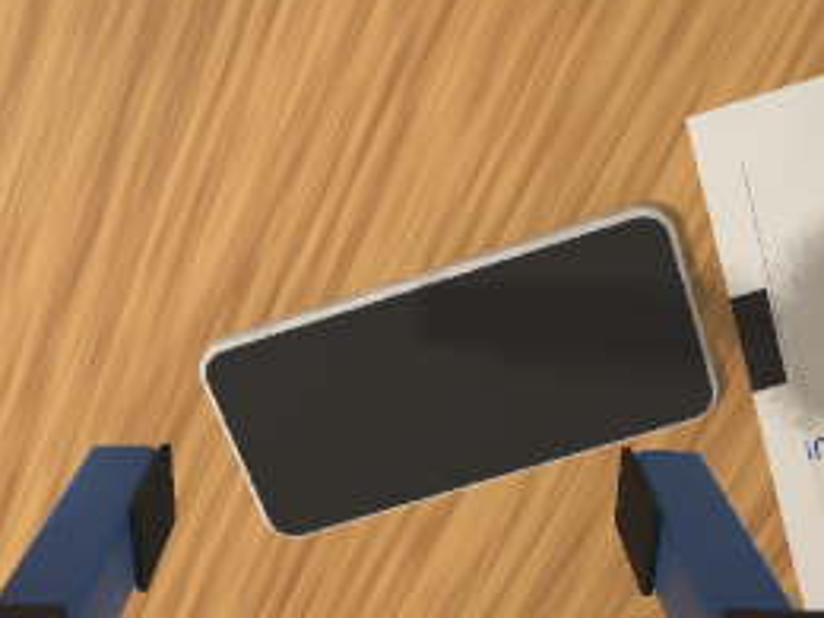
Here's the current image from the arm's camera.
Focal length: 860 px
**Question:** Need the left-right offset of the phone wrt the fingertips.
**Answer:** 2.0cm to the right

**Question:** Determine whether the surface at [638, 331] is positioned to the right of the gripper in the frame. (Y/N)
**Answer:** Y

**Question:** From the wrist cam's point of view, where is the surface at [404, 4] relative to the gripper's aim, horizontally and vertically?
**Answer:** 0.2cm to the right, 8.3cm up

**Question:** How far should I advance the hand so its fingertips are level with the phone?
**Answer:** 8.9cm

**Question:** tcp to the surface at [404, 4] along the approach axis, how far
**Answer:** 9.9cm

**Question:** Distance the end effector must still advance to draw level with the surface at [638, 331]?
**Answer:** 8.8cm

